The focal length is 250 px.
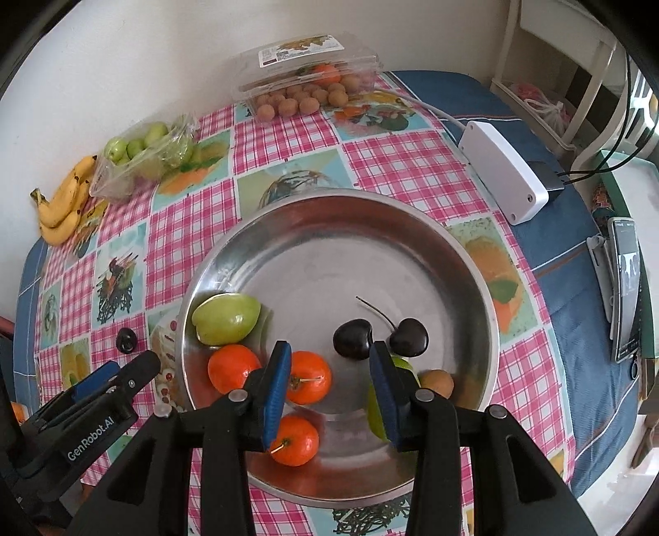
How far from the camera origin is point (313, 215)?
19.9 cm

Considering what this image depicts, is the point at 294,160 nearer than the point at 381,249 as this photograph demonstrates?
No

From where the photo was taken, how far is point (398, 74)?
0.307 meters

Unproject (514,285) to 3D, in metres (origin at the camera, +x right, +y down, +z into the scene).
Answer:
(0.165, 0.002, 0.180)

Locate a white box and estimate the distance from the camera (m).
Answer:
(505, 175), 0.183 m

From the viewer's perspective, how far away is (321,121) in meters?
0.267

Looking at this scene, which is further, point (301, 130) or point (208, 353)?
point (301, 130)

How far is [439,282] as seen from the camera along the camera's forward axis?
180 millimetres

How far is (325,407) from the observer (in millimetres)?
169

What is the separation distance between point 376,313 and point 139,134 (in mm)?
439

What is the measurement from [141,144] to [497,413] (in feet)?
1.614

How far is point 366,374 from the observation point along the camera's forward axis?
17.4 cm

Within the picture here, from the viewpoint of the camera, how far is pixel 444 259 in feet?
0.568

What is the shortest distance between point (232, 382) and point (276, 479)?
0.247ft

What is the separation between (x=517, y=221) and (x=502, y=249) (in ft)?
0.122

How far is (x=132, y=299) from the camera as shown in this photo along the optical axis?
0.217 metres

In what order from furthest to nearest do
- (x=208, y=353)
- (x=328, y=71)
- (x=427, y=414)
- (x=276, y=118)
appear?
1. (x=276, y=118)
2. (x=328, y=71)
3. (x=208, y=353)
4. (x=427, y=414)

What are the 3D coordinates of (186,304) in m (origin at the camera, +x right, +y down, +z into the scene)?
(-0.109, 0.016, 0.171)
